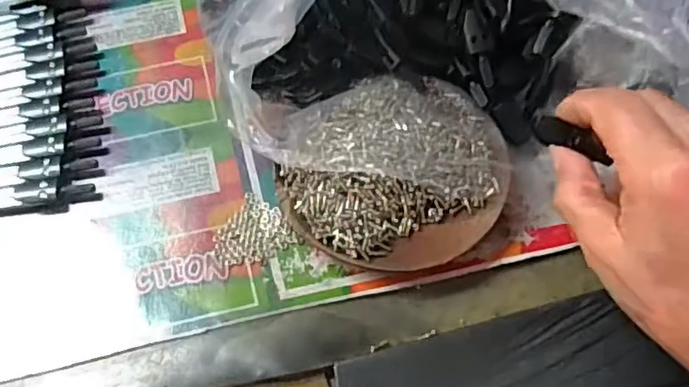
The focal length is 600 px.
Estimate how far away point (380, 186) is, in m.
0.287
